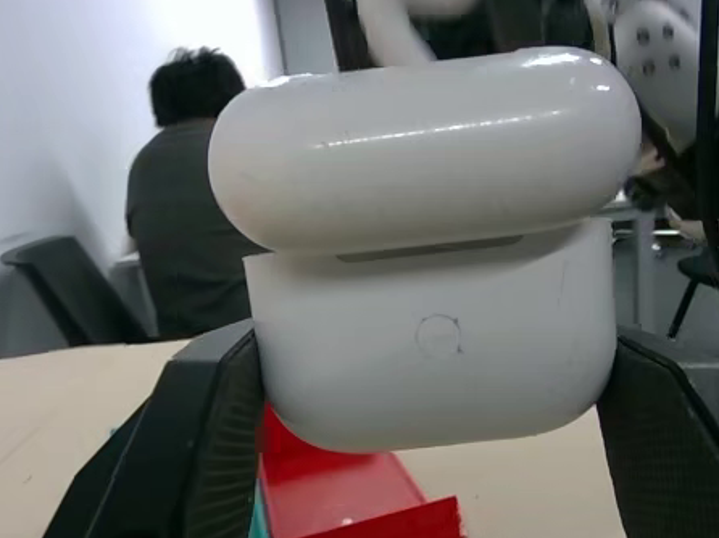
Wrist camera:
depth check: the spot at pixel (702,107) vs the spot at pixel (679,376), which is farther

The spot at pixel (702,107).

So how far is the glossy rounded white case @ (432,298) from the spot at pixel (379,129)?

2.3 cm.

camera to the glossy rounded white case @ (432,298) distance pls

8.4 cm.

